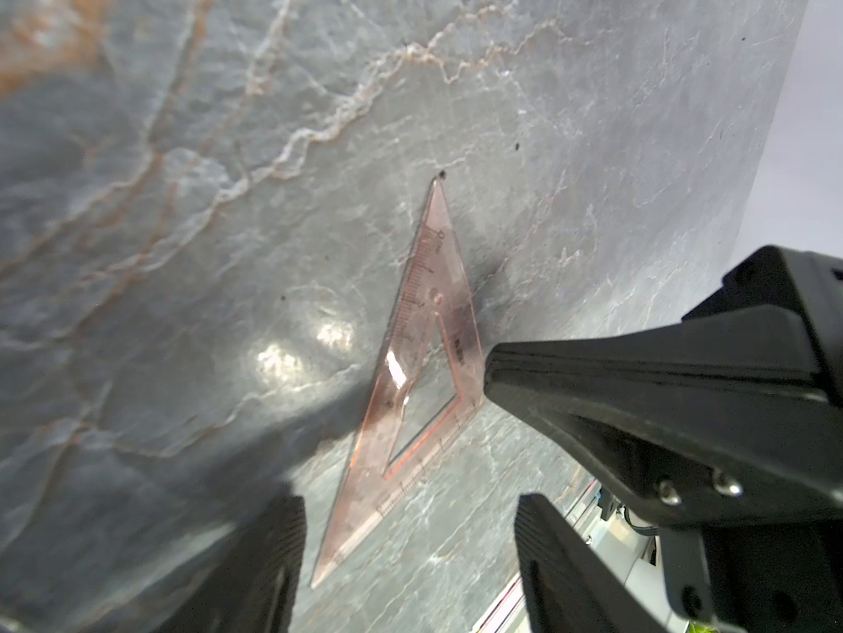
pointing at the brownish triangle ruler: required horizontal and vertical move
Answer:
Right: 10 millimetres, up: 39 millimetres
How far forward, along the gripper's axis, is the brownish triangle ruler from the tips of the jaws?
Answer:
Roughly 38 millimetres
